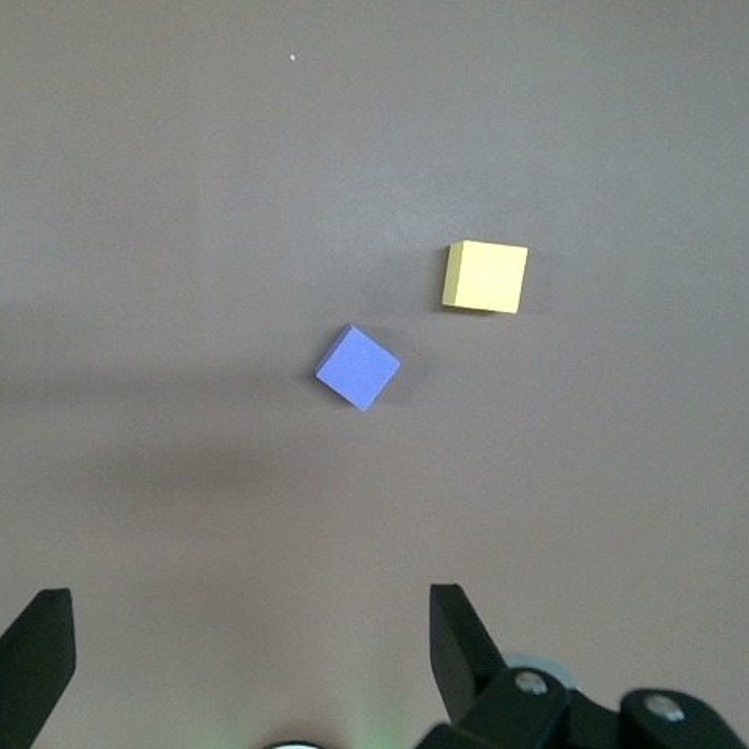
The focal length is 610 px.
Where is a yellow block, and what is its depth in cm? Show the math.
Position in the image: (484, 276)
Endpoints: (446, 271), (522, 281)
Apparent size = √((522 - 446)² + (281 - 271)²) = 77 px
Actual size ≈ 7.3 cm
Distance from the camera = focal length × actual size / apparent size = 610 × 7.3 / 77 = 57.8 cm
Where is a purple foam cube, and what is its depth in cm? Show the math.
Position in the image: (356, 367)
Endpoints: (331, 348), (382, 387)
Apparent size = √((382 - 331)² + (387 - 348)²) = 64 px
Actual size ≈ 6.2 cm
Distance from the camera = focal length × actual size / apparent size = 610 × 6.2 / 64 = 59.1 cm
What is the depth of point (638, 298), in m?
0.62
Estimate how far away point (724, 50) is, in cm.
58.4
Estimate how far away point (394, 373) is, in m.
0.58
